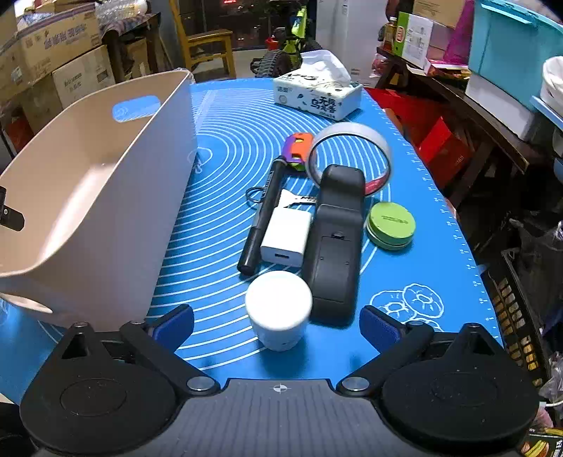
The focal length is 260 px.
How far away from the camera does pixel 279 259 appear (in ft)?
0.73

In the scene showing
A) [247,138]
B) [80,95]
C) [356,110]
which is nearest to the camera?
[247,138]

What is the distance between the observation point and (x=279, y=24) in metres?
2.24

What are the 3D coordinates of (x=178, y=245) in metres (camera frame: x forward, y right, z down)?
(0.245, -0.099, -0.002)

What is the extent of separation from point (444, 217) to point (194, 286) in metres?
0.28

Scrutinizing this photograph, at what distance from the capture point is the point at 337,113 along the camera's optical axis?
1.242ft

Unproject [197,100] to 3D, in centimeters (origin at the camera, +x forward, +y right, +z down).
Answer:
(47.3, -17.3, -31.1)

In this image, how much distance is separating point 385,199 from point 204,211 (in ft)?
0.66

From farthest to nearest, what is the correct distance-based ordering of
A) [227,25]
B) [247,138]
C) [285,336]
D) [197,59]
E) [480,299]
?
[227,25], [197,59], [247,138], [480,299], [285,336]

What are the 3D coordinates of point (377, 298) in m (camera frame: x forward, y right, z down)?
(0.210, 0.082, 0.043)

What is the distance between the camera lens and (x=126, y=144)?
0.33 metres

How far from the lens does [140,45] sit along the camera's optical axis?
1080 mm

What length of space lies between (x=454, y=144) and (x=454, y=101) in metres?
0.14

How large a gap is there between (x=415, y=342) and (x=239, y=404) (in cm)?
5.9

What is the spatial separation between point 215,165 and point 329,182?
0.15 meters

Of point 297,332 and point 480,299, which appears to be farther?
point 480,299

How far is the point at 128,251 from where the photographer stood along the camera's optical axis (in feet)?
0.51

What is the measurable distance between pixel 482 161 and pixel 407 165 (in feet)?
1.45

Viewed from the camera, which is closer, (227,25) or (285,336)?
(285,336)

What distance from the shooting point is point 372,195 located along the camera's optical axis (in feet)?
0.86

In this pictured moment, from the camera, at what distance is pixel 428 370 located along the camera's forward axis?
0.183 ft

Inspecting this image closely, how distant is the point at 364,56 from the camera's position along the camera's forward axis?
3.617 ft

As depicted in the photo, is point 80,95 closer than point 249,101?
No
